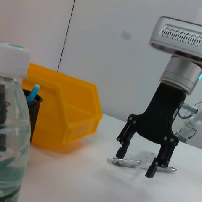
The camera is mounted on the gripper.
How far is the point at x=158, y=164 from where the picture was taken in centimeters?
38.9 centimeters
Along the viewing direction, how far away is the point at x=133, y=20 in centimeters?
79.6 centimeters
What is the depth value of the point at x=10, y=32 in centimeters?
60.7 centimeters
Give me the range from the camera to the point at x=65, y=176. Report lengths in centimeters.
38.2 centimeters
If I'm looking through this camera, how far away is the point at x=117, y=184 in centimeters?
40.3 centimeters
